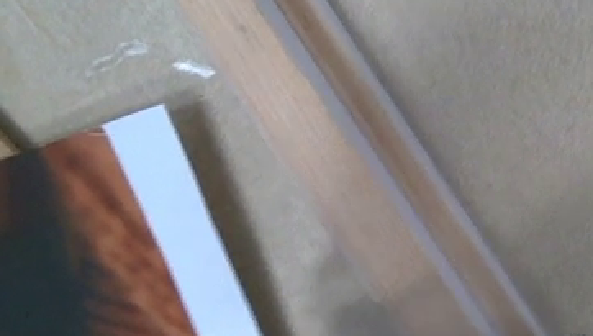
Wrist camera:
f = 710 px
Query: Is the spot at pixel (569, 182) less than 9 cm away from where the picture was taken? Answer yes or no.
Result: No.
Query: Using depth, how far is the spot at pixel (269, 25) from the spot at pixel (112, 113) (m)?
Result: 0.05 m.
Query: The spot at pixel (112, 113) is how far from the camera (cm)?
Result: 17 cm.
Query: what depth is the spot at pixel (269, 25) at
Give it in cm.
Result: 14 cm.
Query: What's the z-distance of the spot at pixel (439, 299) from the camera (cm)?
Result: 14 cm.
